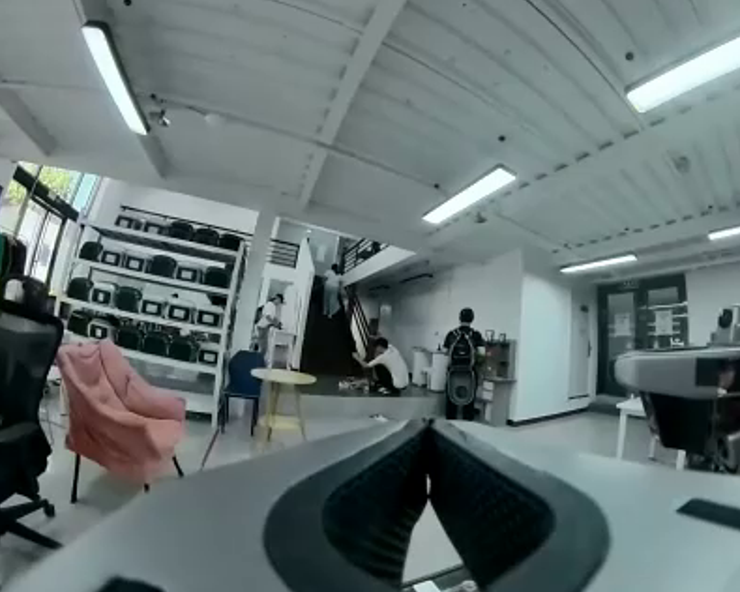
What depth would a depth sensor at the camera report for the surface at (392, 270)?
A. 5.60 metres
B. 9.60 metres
A. 5.60 metres
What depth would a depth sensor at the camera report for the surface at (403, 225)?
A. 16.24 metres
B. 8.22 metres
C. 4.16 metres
C. 4.16 metres
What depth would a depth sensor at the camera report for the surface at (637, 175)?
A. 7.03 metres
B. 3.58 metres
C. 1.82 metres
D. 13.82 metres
C. 1.82 metres
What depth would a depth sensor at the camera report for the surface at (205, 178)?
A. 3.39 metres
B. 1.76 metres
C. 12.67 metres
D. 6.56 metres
A. 3.39 metres
